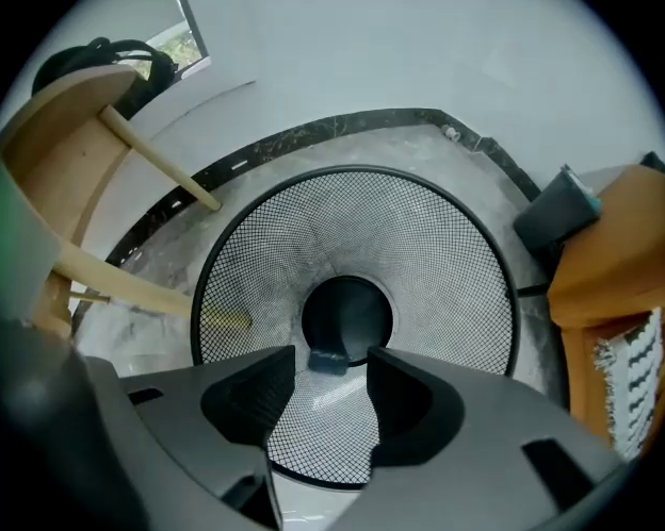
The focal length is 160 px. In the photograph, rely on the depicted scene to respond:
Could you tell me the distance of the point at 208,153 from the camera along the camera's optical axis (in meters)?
0.36

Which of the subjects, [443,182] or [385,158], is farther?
[385,158]

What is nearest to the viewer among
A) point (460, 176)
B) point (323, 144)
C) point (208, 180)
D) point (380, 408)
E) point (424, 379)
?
point (424, 379)

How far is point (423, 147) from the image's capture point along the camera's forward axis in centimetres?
43.8

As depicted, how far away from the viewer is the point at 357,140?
19.34 inches

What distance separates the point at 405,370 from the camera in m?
0.06

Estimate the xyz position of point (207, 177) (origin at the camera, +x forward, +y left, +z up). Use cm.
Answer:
(42.6, 42.7, 30.4)

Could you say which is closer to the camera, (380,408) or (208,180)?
(380,408)

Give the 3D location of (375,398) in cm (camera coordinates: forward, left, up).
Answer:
(7.6, -2.5, -7.8)

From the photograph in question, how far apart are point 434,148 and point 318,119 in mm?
419

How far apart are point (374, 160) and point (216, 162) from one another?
1.677 feet

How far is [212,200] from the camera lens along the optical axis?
40.7 centimetres

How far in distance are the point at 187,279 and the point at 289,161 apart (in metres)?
0.56

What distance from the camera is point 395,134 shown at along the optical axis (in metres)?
0.48

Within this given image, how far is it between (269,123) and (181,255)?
22.39 inches

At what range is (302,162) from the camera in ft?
1.63

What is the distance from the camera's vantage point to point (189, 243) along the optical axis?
49.3cm
